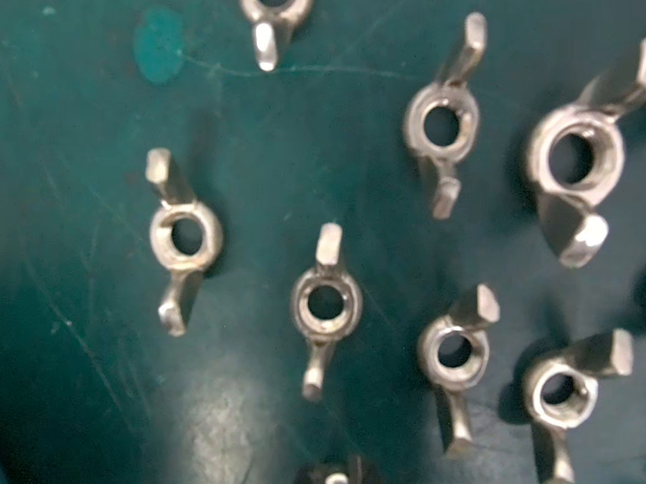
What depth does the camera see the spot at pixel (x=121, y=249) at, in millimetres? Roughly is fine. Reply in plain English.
It's about 102 mm away.
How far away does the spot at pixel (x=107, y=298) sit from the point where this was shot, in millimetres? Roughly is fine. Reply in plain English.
It's about 103 mm away.
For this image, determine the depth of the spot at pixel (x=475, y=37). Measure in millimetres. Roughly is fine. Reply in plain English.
That's 88 mm.
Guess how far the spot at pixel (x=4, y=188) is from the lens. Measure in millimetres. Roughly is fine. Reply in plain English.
It's about 101 mm away.
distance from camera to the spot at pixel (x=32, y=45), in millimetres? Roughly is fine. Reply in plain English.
It's about 99 mm away.
